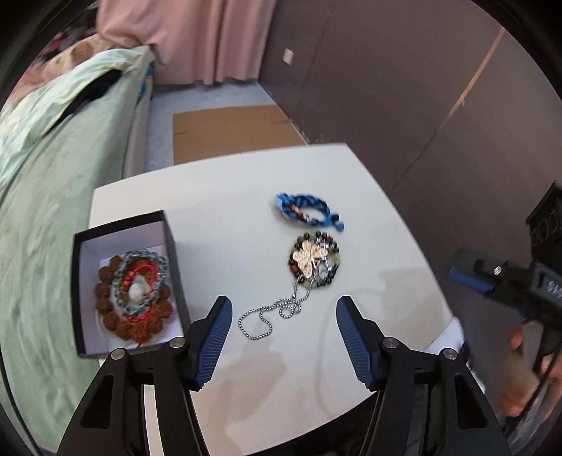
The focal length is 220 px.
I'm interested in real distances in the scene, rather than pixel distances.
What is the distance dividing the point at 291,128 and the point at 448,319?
1.196 metres

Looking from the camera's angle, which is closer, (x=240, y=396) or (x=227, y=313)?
(x=227, y=313)

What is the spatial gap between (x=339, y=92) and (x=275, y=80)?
2.195 ft

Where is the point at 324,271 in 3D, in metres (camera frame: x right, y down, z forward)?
(0.046, 0.031, 0.239)

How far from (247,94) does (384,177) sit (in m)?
1.179

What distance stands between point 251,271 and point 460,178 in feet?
1.992

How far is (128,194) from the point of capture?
0.232 metres

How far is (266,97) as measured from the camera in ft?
4.216

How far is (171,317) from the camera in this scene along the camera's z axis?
0.177 metres

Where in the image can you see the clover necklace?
[313,261]

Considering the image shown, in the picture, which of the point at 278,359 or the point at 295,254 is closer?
the point at 278,359

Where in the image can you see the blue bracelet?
(307, 210)

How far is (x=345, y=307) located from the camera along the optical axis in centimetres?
10.3

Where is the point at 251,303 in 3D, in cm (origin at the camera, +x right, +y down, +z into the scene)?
(-3.2, 6.0, 21.0)

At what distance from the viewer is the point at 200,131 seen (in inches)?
38.33

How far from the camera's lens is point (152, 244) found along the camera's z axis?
20.1 cm

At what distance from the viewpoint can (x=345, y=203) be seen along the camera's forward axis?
0.985 feet

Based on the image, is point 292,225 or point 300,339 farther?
point 292,225

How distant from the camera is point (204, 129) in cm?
98.6
